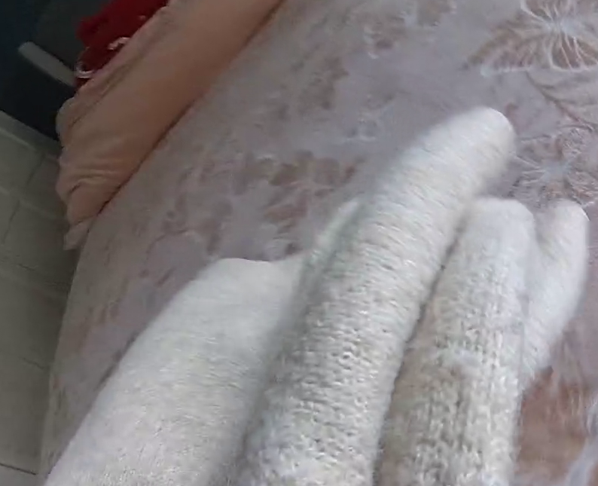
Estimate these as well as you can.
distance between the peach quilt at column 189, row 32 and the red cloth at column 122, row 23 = 50.2 cm.
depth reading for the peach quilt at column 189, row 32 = 94.6 cm.
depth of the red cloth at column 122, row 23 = 127.2 cm.
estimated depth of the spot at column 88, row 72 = 132.5 cm.
